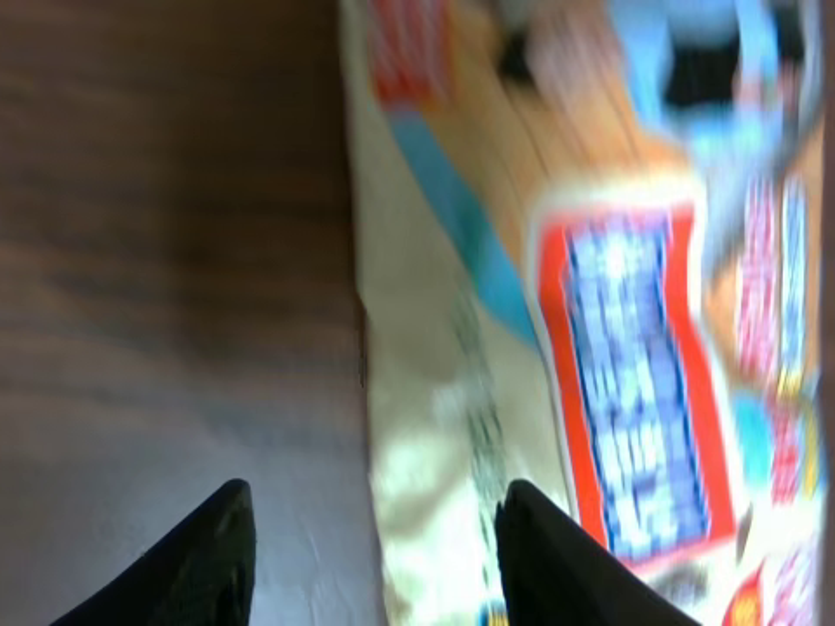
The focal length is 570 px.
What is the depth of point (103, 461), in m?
0.138
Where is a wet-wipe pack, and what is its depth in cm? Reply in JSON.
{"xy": [585, 133], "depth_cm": 11.7}
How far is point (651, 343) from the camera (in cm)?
12.9
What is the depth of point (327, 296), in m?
0.146
